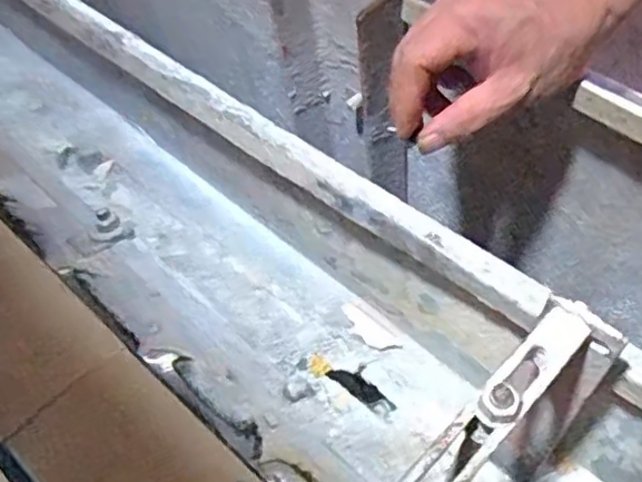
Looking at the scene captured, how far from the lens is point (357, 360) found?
57.2 cm

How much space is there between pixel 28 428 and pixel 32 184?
27.3 centimetres

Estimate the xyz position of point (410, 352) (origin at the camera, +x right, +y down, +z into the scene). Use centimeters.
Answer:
(7.4, 9.3, 56.4)

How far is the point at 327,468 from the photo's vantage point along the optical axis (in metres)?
0.51

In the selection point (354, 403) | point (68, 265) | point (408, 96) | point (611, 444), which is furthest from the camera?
point (68, 265)

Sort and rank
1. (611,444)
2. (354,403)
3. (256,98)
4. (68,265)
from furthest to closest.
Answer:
(256,98), (68,265), (354,403), (611,444)

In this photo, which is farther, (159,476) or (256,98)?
(256,98)

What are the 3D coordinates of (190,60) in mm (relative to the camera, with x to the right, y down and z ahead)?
(-146, -203, 795)

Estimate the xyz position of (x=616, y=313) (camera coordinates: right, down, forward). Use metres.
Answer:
(0.238, 0.058, 0.535)

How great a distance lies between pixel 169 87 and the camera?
58.3 cm

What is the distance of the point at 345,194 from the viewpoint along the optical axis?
50.3cm

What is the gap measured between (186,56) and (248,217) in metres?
0.24

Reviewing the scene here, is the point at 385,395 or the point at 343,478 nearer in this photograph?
the point at 343,478

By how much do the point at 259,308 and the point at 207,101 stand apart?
18.1 cm

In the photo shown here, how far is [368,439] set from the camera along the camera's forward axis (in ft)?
1.73

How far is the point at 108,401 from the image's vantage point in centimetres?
54.4

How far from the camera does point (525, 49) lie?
369 mm

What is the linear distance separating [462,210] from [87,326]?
0.34 m

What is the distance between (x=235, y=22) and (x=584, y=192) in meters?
0.38

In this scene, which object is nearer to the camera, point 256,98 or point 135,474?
point 135,474

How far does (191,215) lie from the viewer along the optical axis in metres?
0.68

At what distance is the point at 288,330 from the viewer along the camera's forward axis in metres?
0.59

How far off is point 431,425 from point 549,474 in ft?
0.31
